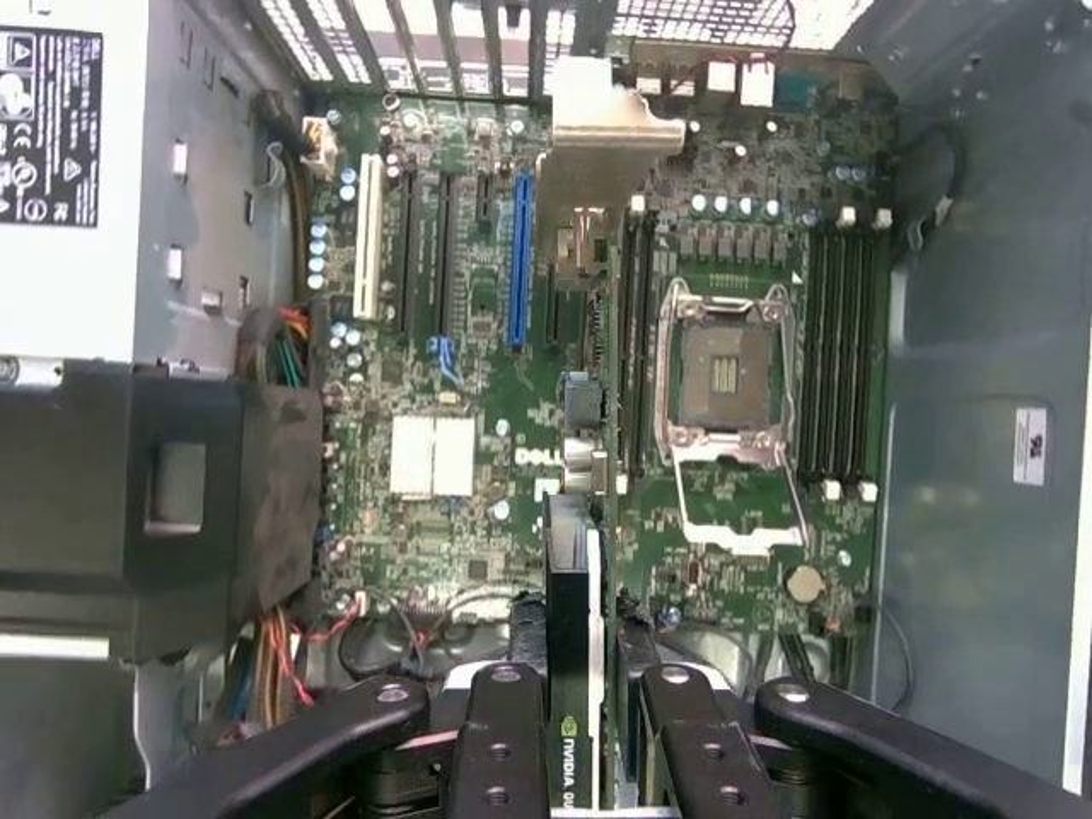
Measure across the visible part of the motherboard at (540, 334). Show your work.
Physical size ≈ 31.2 cm
Edge pixels: (313, 325), (883, 348)
Size in the image = √((883 − 313)² + (348 − 325)²) = 570 px
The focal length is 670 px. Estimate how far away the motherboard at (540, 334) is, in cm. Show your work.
Depth = focal length × physical size / size in the image = 670 × 31.2 / 570 = 36.7 cm
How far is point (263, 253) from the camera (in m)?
0.326
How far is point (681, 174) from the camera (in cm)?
37.1
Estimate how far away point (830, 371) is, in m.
0.372
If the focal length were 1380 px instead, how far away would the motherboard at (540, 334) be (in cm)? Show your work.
Depth = focal length × physical size / size in the image = 1380 × 31.2 / 570 = 75.5 cm
